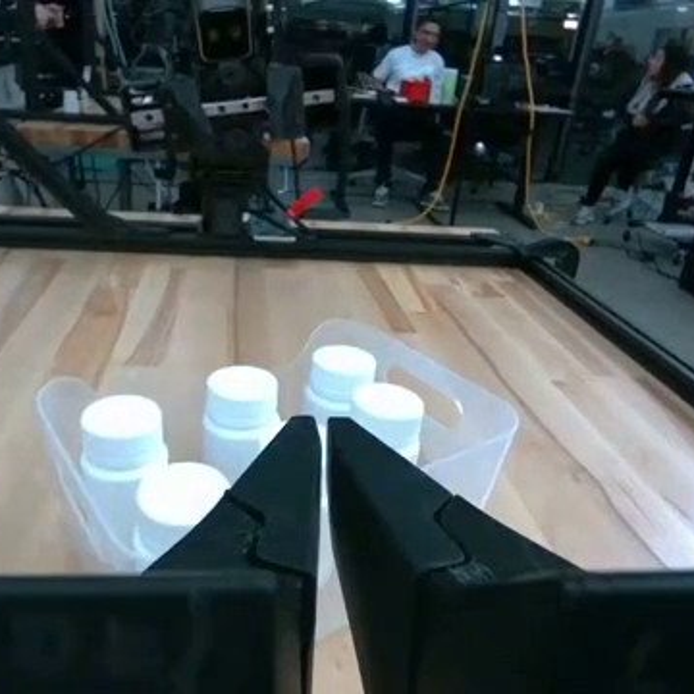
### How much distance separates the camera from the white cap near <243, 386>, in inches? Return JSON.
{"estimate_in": 12.6}

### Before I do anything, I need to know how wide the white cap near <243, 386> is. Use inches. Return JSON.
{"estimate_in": 1.4}

